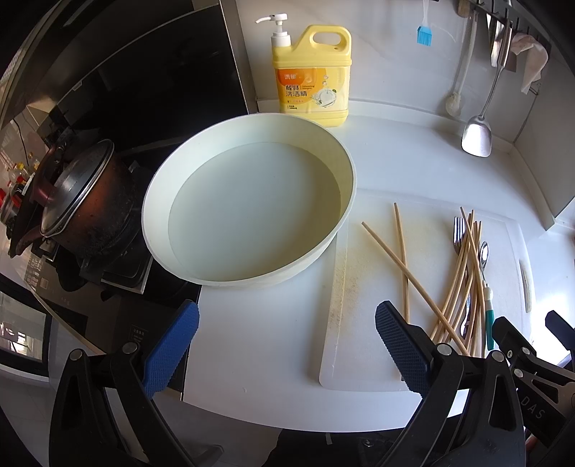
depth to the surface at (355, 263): 26.2 cm
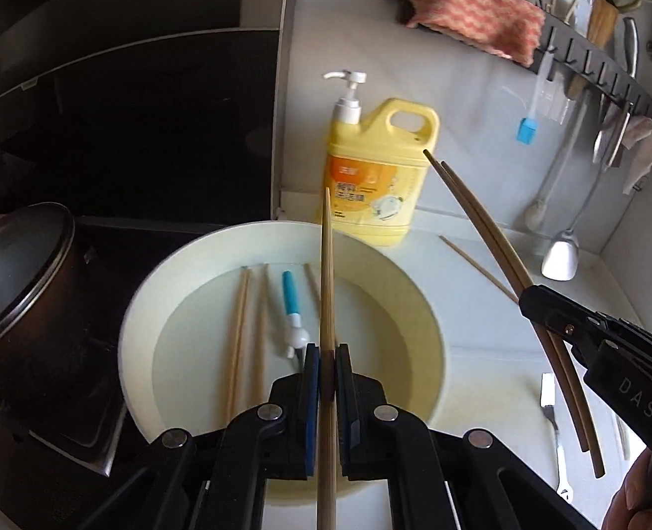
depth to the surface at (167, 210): 42.9 cm
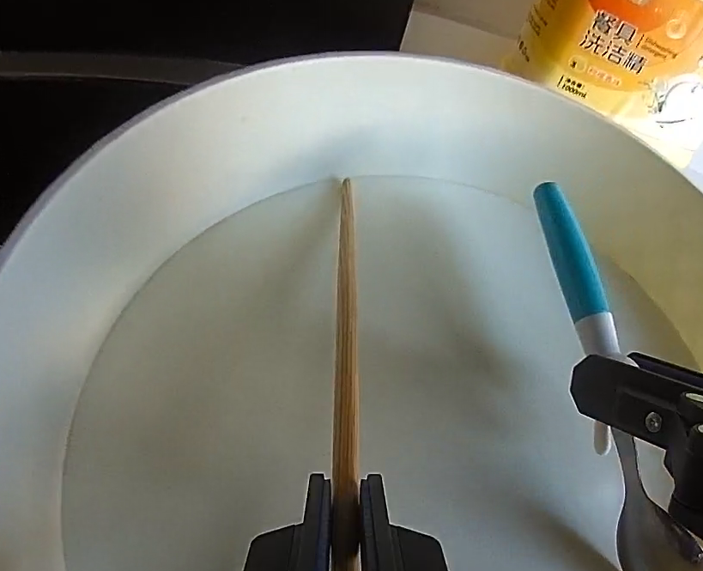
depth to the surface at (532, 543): 14.8 cm
